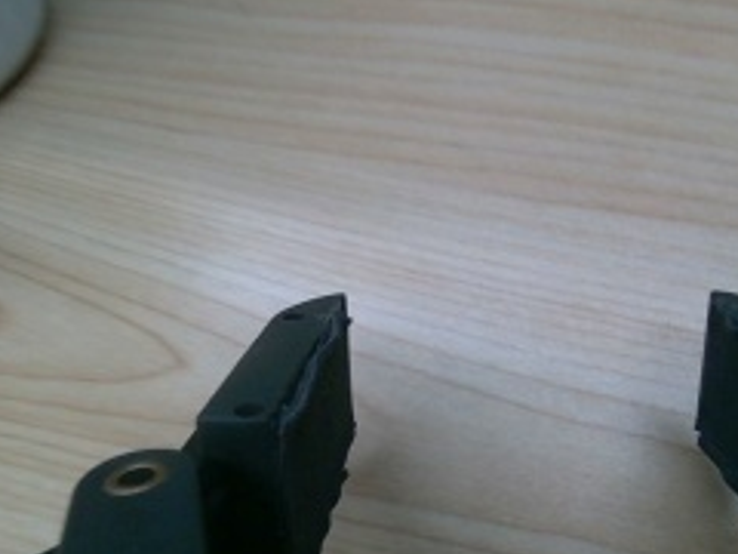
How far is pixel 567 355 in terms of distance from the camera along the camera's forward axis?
117 mm

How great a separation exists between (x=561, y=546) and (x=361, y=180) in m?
0.085

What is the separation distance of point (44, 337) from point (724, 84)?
6.14 inches

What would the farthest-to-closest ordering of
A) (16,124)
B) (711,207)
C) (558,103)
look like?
(16,124), (558,103), (711,207)

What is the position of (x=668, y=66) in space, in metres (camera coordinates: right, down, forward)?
(0.073, -0.051, 0.154)

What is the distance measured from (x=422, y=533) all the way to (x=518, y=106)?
0.323ft

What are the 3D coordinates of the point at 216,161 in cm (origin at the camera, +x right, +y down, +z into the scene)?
(-3.3, -2.6, 15.8)

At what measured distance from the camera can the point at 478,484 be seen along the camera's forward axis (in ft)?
0.351

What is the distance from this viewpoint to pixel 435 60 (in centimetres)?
16.7

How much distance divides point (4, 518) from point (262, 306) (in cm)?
5.4

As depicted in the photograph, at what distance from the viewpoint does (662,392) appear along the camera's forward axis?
0.110 meters

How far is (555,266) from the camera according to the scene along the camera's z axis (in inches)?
5.03

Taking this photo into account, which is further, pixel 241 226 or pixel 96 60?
pixel 96 60

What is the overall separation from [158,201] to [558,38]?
0.104 meters

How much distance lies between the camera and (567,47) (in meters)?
0.163

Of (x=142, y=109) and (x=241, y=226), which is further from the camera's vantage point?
(x=142, y=109)

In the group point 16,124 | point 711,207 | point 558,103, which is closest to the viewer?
point 711,207

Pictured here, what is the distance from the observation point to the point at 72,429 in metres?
0.125

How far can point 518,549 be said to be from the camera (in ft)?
0.329

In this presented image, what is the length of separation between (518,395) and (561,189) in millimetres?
48

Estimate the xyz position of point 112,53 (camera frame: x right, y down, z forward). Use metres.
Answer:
(-0.065, -0.058, 0.186)

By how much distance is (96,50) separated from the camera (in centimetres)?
18.8

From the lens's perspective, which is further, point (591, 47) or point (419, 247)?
point (591, 47)
